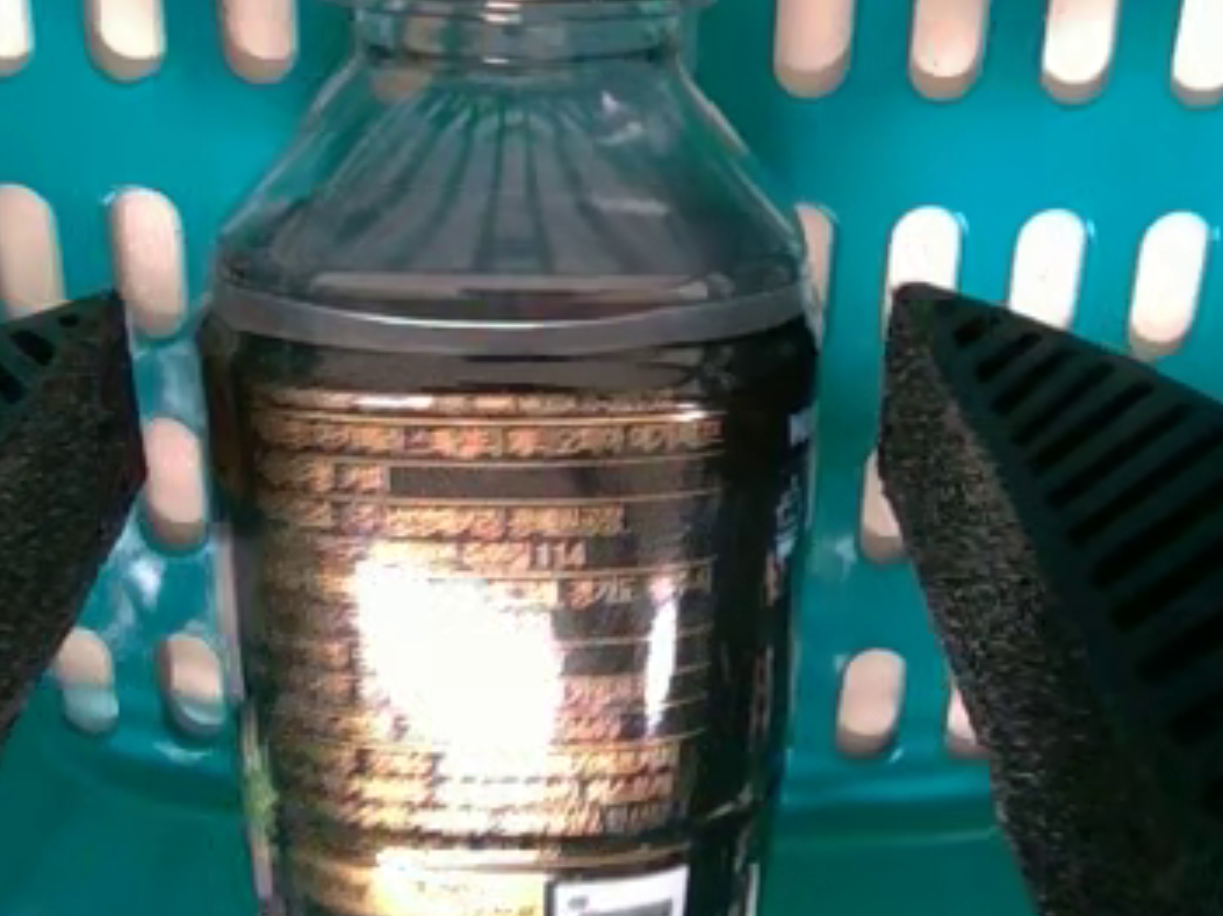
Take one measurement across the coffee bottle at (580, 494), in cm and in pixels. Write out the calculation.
Real span ≈ 5.8 cm
Edge pixels: (214, 494), (806, 494)
Span in pixels = 806 − 214 = 592 px
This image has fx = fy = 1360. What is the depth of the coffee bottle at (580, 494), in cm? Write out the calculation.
Distance from the camera = focal length × real span ÷ span in pixels = 1360 × 5.8 ÷ 592 = 13.3 cm
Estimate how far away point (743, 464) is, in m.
0.13
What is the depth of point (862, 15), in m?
0.19
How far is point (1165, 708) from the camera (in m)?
0.08
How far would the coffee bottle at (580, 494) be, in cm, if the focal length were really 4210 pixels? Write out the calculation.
Distance from the camera = focal length × real span ÷ span in pixels = 4210 × 5.8 ÷ 592 = 41.2 cm
